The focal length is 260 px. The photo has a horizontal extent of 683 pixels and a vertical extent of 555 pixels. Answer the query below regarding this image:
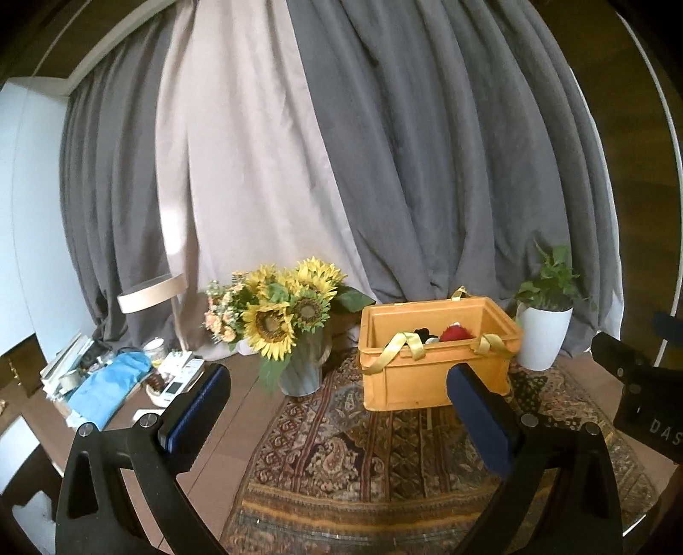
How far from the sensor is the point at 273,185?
1.783ft

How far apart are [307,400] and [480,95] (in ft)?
2.653

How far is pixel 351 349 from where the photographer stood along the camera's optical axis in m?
0.682

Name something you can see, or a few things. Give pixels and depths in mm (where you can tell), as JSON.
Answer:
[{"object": "white pot", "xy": [544, 333], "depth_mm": 409}, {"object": "black plush", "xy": [423, 332]}, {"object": "orange crate", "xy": [436, 376], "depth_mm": 416}, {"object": "red fuzzy toy", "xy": [457, 333], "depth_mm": 424}, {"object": "patterned rug", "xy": [384, 453], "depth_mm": 355}]

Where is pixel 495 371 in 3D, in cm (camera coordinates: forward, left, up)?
(39.7, -28.3, -14.7)

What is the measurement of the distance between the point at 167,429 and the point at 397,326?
0.541 m

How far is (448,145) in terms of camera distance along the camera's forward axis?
0.490m

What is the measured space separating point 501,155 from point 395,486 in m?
0.682

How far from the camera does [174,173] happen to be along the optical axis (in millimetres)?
530

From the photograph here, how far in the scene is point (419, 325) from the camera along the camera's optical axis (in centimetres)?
55.9

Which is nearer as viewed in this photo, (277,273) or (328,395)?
(277,273)

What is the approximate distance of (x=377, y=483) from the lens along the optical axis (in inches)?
11.78

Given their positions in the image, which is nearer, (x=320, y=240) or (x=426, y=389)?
(x=426, y=389)

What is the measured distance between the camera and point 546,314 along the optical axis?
394 mm

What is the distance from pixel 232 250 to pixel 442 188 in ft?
1.647

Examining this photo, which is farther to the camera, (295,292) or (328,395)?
(328,395)

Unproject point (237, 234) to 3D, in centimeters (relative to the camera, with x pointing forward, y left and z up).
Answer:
(56.4, 23.4, 12.8)

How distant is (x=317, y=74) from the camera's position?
0.461m
